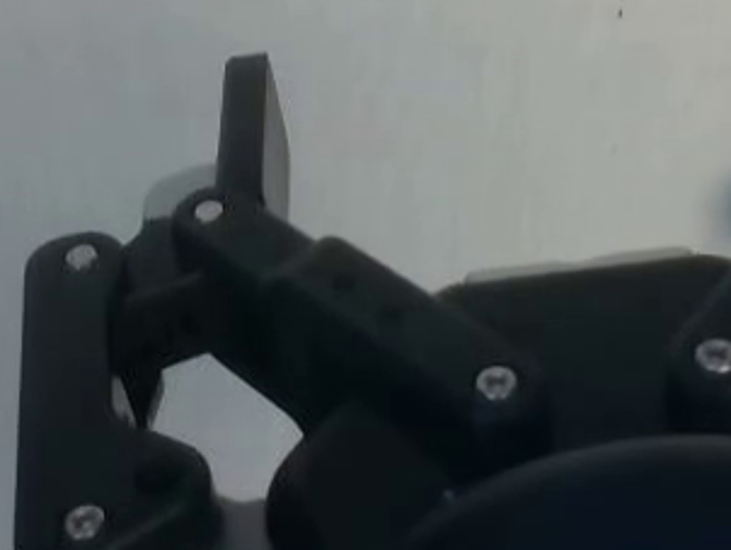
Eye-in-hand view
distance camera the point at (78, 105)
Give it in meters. 0.494 m
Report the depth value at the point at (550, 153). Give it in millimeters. 514 mm
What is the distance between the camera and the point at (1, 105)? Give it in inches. 19.4 in
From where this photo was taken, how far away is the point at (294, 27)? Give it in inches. 19.0 in
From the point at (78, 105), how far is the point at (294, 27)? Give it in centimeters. 7.8 cm
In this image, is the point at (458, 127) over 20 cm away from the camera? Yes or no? yes
